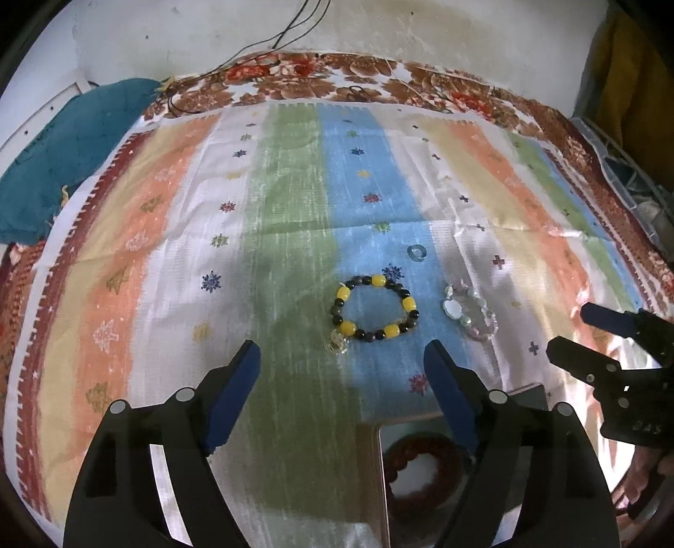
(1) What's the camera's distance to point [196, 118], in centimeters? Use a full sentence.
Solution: Relative to the camera, point [196, 118] sits at a depth of 45.2 cm.
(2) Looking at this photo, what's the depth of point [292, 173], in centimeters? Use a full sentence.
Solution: Looking through the camera, point [292, 173] is about 34.2 cm away.
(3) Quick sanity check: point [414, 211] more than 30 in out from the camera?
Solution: No
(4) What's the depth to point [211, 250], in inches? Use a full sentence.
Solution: Point [211, 250] lies at roughly 10.3 in from the camera.
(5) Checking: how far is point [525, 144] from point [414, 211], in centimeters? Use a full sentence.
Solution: distance from point [525, 144] to point [414, 211] is roughly 58.1 cm
